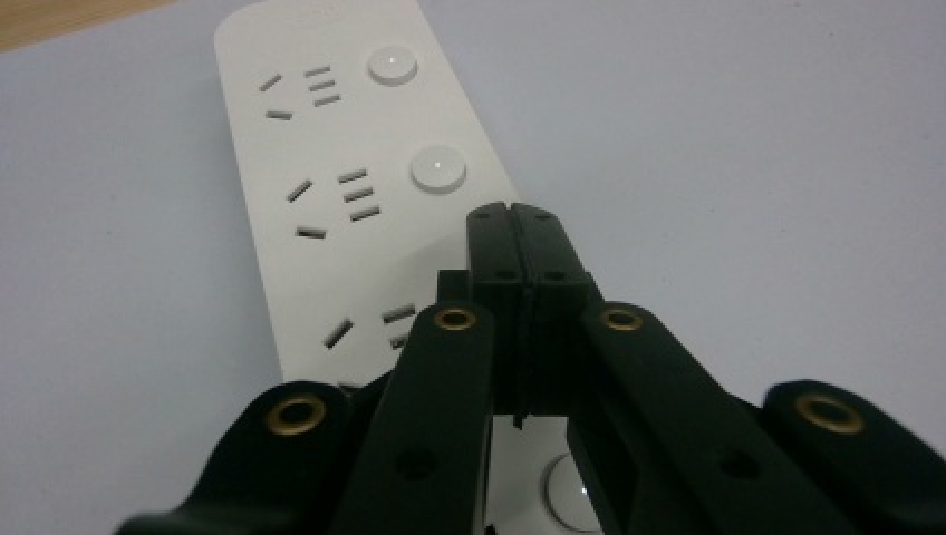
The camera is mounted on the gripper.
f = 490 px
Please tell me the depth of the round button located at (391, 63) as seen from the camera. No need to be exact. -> 6 in
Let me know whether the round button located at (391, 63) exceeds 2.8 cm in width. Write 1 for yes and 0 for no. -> 0
